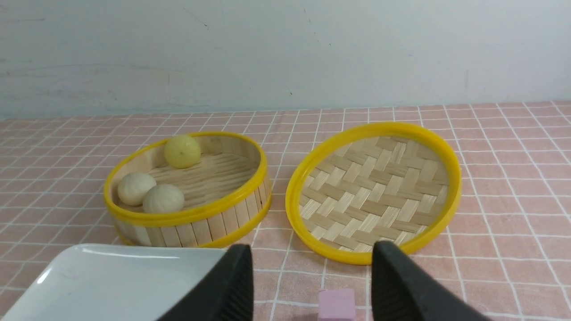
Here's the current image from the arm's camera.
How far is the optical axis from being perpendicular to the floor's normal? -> 30°.
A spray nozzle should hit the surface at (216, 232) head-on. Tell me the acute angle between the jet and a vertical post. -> 89°.
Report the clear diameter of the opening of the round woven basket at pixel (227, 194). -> 0.211 m.
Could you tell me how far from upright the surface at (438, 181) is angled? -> 56°.
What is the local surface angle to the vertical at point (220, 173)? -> 89°.
